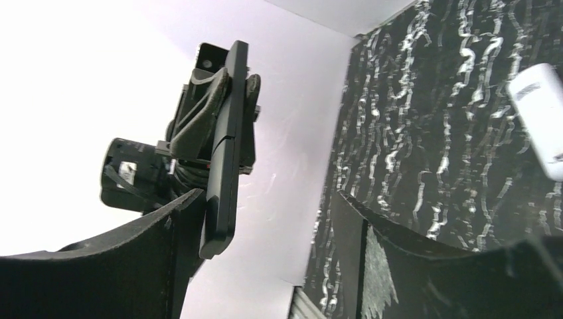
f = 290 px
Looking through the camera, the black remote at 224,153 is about 15 cm away.
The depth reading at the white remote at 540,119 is 31 cm.
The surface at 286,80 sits 79 cm from the camera.
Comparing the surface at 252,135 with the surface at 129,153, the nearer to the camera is the surface at 252,135.
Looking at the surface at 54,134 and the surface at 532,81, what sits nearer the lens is the surface at 532,81.
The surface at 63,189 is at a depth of 63 cm.
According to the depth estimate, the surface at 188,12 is 72 cm from the camera.
